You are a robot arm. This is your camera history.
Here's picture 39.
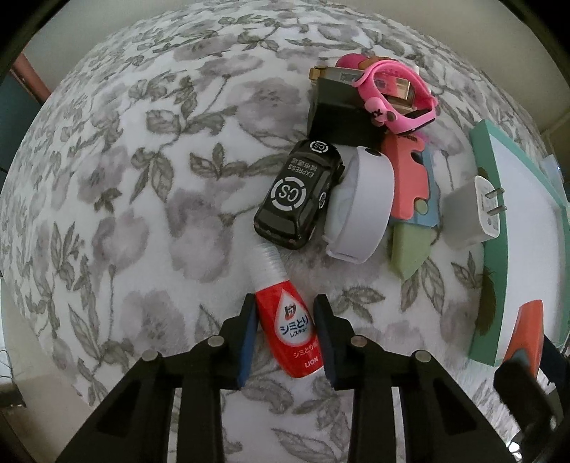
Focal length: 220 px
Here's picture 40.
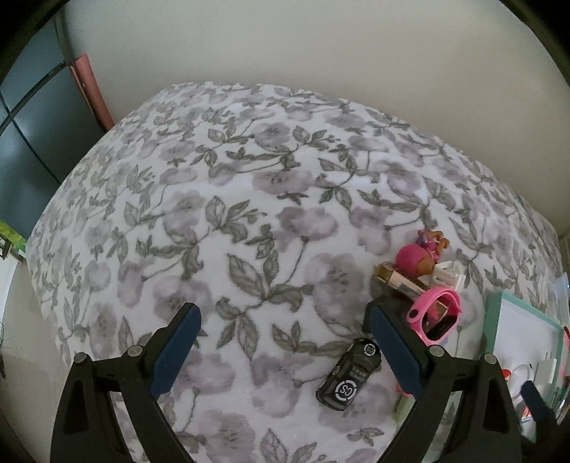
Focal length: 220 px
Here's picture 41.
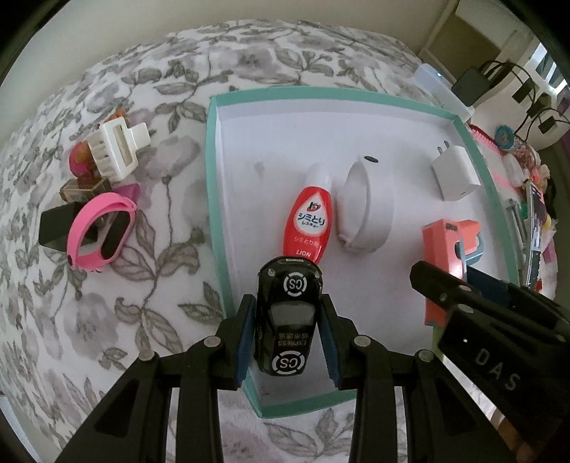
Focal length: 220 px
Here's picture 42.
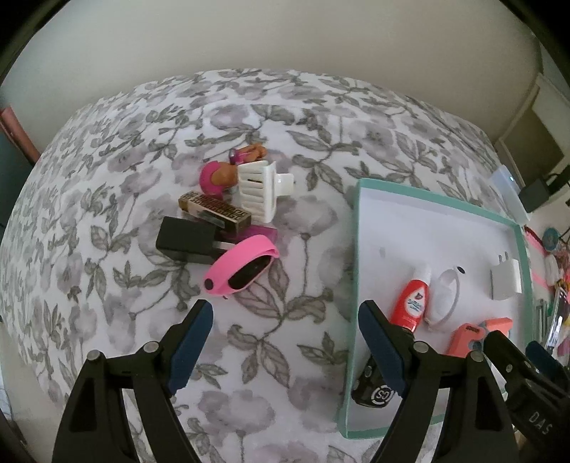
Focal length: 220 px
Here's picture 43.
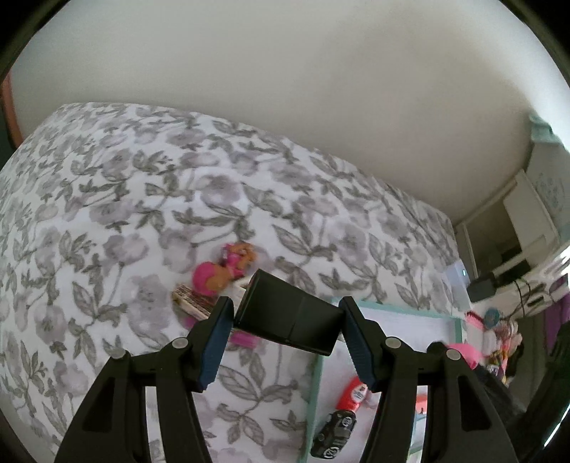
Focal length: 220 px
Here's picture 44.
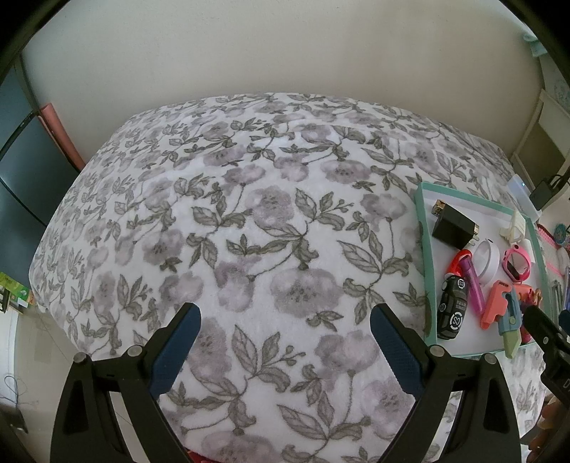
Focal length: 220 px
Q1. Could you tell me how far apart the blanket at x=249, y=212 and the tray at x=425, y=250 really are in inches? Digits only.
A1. 9.3

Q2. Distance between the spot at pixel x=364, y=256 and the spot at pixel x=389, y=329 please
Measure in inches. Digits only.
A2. 6.8

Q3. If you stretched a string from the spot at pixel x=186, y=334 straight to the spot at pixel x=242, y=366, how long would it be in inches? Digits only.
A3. 5.6

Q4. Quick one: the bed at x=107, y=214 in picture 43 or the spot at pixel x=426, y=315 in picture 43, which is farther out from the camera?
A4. spot at pixel x=426, y=315 in picture 43

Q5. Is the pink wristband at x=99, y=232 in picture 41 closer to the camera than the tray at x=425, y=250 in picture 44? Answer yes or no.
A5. yes

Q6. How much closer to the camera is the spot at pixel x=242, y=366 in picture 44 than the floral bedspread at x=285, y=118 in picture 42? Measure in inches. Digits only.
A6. 2.5

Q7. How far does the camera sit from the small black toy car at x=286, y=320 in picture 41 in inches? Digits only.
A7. 4.0

